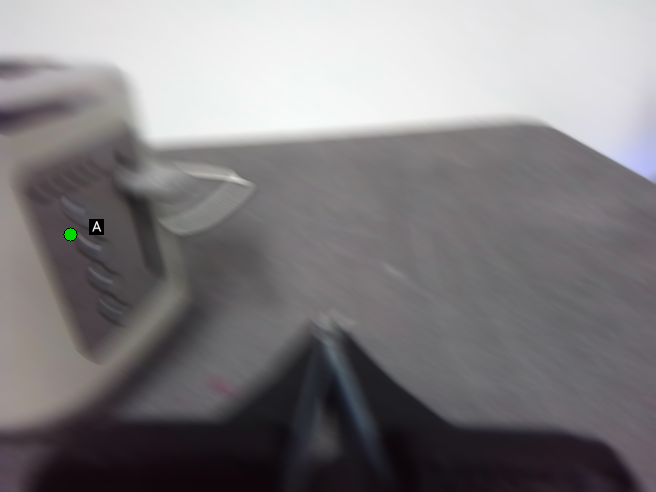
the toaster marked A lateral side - left
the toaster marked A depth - 224 millimeters
